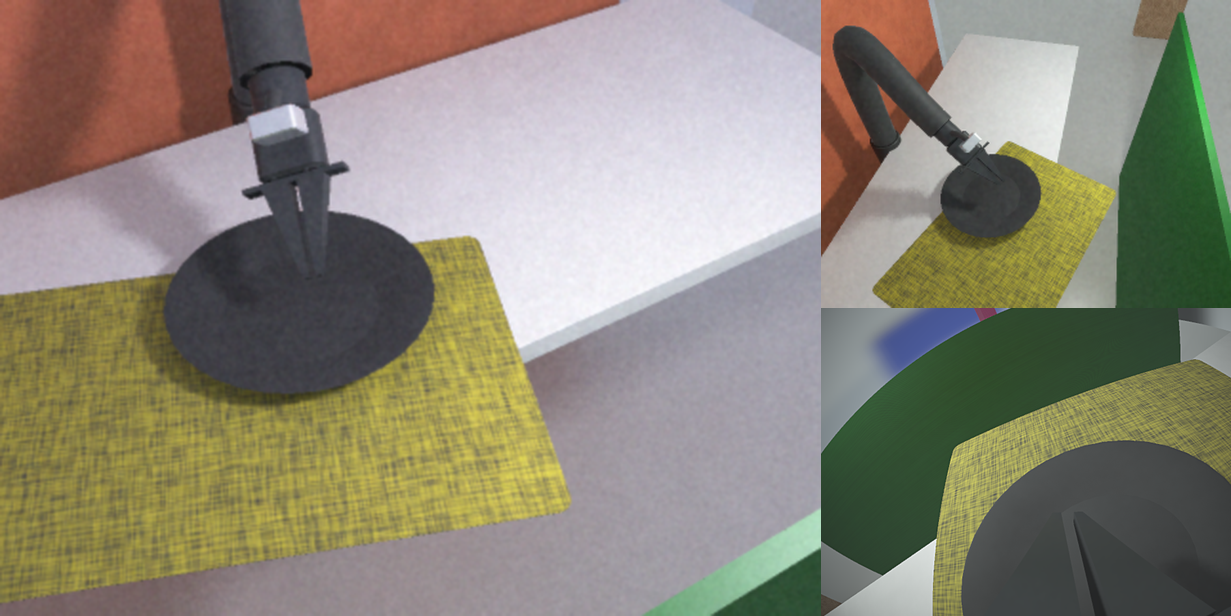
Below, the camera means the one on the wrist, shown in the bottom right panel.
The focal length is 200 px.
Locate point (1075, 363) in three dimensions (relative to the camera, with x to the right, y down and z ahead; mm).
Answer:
(152, -316, 589)

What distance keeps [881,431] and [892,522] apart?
1.109ft

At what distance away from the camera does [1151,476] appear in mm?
174

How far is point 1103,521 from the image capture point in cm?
17.5

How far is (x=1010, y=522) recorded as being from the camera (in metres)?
0.205

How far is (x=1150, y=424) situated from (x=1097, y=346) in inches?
19.50

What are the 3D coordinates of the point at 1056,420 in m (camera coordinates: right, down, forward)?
(0.048, -0.064, 0.313)

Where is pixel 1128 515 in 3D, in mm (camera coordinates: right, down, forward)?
(94, 50, 168)

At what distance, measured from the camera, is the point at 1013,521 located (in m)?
0.206

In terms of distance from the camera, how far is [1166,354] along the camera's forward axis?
73.1cm

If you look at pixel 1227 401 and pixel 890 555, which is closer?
pixel 1227 401

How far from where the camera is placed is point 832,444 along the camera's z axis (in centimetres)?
38.9

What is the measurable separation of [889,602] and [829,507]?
1.743 feet

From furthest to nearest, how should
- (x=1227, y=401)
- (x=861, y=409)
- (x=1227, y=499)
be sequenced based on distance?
1. (x=861, y=409)
2. (x=1227, y=401)
3. (x=1227, y=499)

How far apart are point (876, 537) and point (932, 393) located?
1.888 feet

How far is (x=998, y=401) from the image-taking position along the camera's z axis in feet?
1.836

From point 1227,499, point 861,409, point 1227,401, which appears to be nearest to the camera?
point 1227,499

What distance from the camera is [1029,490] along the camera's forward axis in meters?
0.219

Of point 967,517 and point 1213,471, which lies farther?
point 967,517

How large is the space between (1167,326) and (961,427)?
99.6cm

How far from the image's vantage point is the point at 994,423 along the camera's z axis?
0.592m

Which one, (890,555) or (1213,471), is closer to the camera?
(1213,471)

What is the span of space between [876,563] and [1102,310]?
1.308 m
